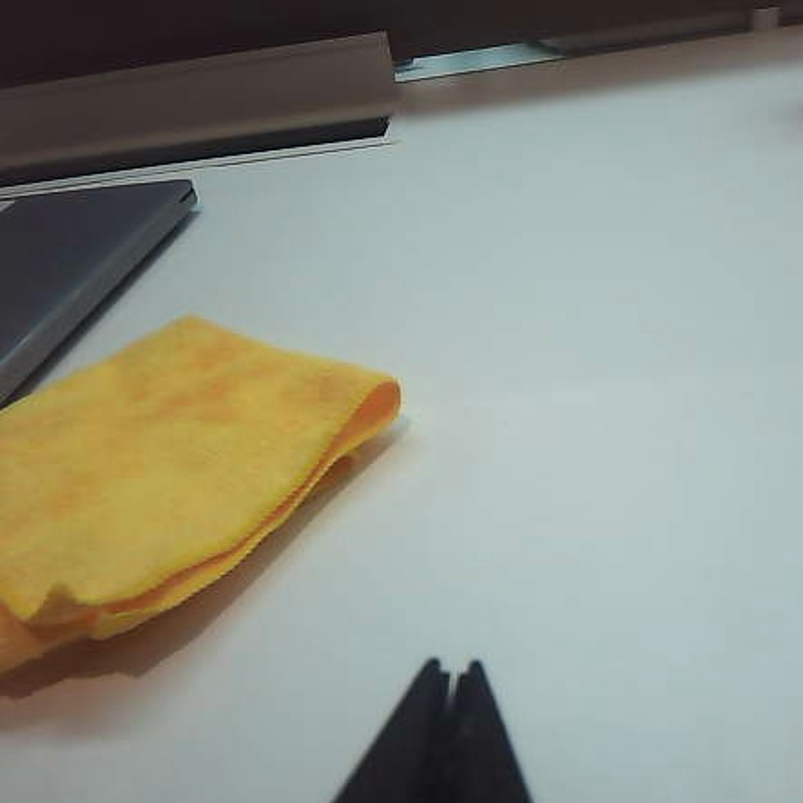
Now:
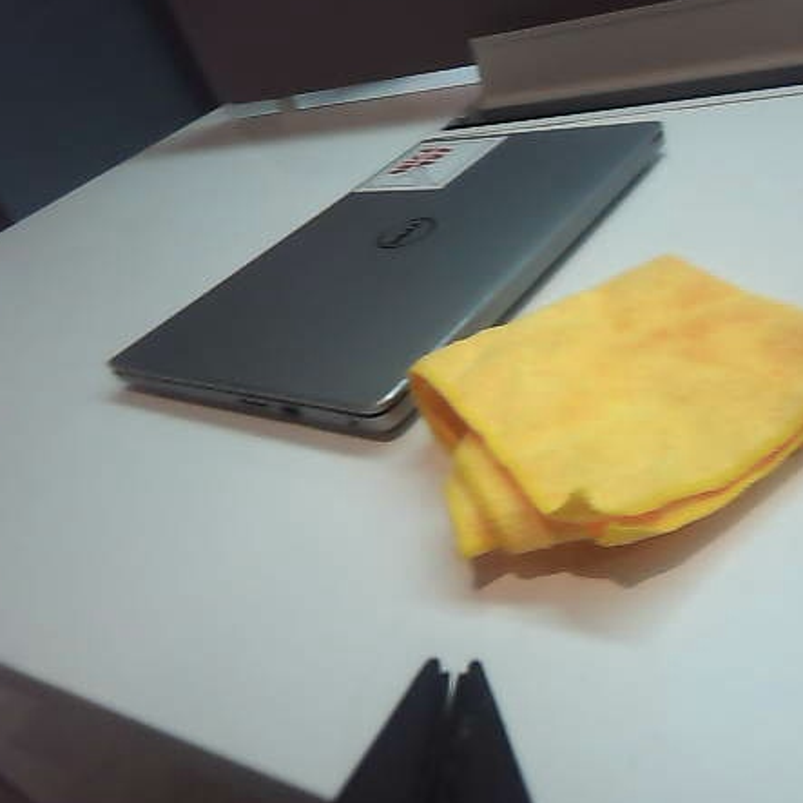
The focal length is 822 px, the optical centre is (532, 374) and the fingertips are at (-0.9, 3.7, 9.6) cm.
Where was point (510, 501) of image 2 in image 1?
out of view
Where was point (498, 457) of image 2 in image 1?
out of view
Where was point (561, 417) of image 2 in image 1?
[53, 508]
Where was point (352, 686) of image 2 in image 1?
out of view
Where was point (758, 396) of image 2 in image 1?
[274, 448]
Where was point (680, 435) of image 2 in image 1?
[192, 503]
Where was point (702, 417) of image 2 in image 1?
[218, 479]
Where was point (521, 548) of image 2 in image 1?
[6, 665]
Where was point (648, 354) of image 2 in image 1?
[164, 423]
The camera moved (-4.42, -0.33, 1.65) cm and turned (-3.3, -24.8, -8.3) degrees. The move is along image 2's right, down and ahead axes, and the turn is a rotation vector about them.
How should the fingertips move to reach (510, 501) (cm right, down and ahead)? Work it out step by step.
Match in image 1: out of view, so can't triangulate
Depth ≈ 28.2 cm
Right of the camera = (x - centre x) * depth / focal length = (510 - 532) * 28.2 / 822 = -0.8 cm
Down from the camera = (y - centre y) * depth / focal length = (501 - 374) * 28.2 / 822 = 4.4 cm
Offset = (right, down, depth) - fingertips = (-0.8, 4.4, 28.2) - (-0.9, 3.7, 9.6) = (0.1, 0.7, 18.6) cm
Would closing now pinch that exact spot? no
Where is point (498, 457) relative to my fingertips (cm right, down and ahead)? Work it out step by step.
Match in image 1: out of view, so can't triangulate
Depth ≈ 29.3 cm
Right of the camera = (x - centre x) * depth / focal length = (498 - 532) * 29.3 / 822 = -1.2 cm
Down from the camera = (y - centre y) * depth / focal length = (457 - 374) * 29.3 / 822 = 3.0 cm
Offset = (right, down, depth) - fingertips = (-1.2, 3.0, 29.3) - (-0.9, 3.7, 9.6) = (-0.3, -0.7, 19.7) cm
Would closing now pinch that exact spot? no
